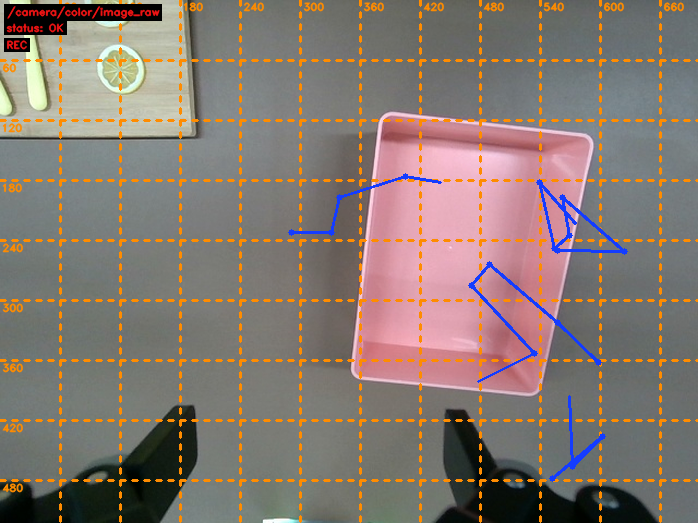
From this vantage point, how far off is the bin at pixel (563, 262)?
about 502 millimeters
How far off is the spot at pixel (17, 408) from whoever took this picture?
about 657 millimeters
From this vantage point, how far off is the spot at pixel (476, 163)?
about 571 millimeters
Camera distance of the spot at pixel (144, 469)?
about 114 millimeters
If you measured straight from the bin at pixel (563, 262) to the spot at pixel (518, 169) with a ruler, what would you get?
about 147 millimeters
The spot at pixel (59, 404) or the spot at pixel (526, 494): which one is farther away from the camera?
the spot at pixel (59, 404)
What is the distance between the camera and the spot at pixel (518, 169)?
about 572 millimeters
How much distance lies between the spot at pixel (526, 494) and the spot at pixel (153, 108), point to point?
about 602 millimeters
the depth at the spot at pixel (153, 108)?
about 551 millimeters
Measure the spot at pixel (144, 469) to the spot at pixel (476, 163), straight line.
about 544 millimeters
